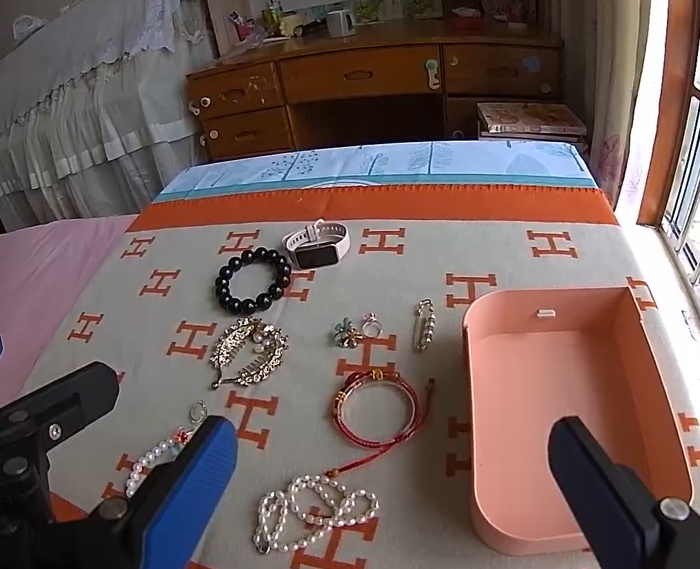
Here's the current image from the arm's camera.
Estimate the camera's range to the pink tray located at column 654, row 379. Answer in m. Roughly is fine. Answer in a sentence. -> Along the camera's viewing axis, the pink tray located at column 654, row 379 is 0.21 meters out.
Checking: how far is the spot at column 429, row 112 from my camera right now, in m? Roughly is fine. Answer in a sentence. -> The distance between the lens and the spot at column 429, row 112 is 1.29 meters.
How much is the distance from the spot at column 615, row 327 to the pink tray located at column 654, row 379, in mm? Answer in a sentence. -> The real-world distance between the spot at column 615, row 327 and the pink tray located at column 654, row 379 is approximately 74 millimeters.
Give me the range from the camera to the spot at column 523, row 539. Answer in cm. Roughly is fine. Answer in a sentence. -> Relative to the camera, the spot at column 523, row 539 sits at a depth of 17 centimeters.
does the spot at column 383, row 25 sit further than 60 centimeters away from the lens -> yes
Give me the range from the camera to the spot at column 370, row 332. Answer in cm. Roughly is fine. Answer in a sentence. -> Along the camera's viewing axis, the spot at column 370, row 332 is 35 centimeters out.
